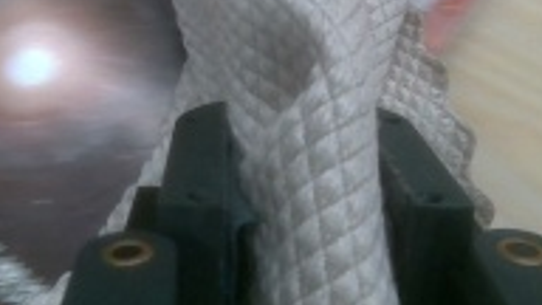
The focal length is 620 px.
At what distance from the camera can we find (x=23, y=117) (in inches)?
4.59

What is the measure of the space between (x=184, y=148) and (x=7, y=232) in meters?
0.05

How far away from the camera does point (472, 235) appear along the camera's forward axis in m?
0.07

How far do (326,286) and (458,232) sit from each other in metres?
0.02

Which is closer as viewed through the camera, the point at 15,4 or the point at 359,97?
the point at 359,97

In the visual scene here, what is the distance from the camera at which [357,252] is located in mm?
73

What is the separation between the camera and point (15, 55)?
121mm

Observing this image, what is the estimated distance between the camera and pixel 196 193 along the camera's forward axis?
7.1 cm

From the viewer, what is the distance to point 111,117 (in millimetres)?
118

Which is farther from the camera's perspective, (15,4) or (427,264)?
(15,4)

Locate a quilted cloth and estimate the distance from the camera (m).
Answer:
(297, 12), 0.082 m

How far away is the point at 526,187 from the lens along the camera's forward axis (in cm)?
13.0

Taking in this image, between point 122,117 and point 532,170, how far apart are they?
0.09 meters

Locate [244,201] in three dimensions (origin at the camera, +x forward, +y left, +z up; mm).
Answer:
(79, 4, -6)

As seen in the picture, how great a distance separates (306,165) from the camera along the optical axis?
76mm

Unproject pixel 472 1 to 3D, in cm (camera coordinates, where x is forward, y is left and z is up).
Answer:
(14.4, -4.7, 3.5)

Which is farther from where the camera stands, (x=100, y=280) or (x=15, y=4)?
(x=15, y=4)

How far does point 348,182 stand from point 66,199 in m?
0.06
